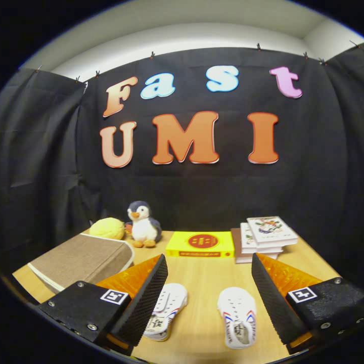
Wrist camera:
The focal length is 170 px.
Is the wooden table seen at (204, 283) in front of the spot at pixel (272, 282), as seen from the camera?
no
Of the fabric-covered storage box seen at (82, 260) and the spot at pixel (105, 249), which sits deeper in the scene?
the spot at pixel (105, 249)
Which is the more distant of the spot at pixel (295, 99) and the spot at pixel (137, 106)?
the spot at pixel (137, 106)
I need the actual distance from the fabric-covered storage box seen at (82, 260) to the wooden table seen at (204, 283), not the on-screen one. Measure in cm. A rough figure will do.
33 centimetres
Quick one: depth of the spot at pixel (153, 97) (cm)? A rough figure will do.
89 centimetres
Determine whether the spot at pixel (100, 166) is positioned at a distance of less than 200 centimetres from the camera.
yes
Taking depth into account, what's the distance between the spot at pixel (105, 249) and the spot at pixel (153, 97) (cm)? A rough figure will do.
95 centimetres
